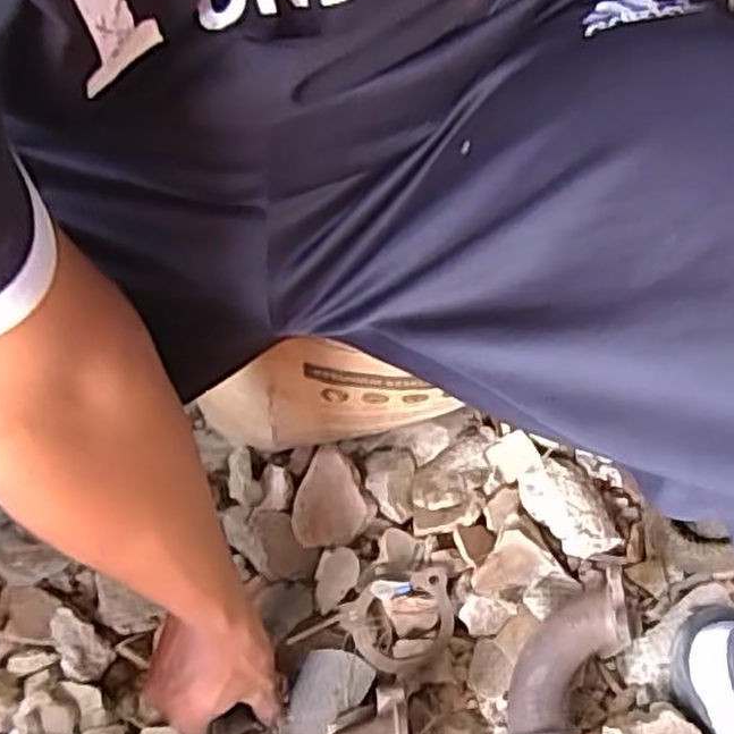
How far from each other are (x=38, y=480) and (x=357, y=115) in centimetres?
19.8

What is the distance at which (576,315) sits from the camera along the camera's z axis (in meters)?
0.294

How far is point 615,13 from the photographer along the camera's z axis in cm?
35.6

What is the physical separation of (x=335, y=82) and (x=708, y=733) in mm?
524

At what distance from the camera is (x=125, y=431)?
37.3cm

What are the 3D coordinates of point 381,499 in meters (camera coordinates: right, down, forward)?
(0.017, 0.119, 0.693)

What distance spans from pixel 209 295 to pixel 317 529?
0.330 metres

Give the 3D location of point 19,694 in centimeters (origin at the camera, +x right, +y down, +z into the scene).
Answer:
(-28.2, 27.8, 68.8)

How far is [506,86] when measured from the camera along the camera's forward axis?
36.6 cm

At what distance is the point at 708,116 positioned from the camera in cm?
27.8

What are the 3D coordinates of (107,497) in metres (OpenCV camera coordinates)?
(-0.113, 0.063, 0.381)

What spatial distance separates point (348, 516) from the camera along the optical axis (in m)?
0.689

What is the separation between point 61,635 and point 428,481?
32.3 centimetres

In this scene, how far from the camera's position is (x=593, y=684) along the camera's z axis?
0.620m

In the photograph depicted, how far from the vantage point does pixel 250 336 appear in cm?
44.1

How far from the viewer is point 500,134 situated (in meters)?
0.359

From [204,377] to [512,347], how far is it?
20.8 centimetres

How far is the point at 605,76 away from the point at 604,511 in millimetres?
426
